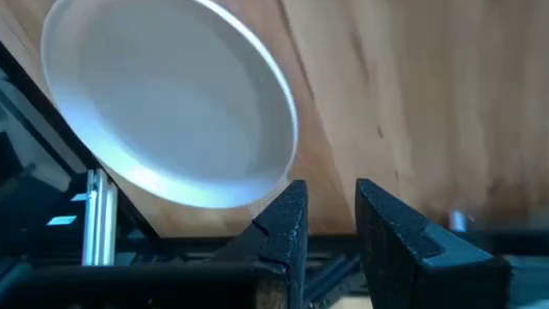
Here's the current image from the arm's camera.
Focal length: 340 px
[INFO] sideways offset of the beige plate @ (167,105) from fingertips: left: 11.4 centimetres
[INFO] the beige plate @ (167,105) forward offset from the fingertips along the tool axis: 15.9 centimetres
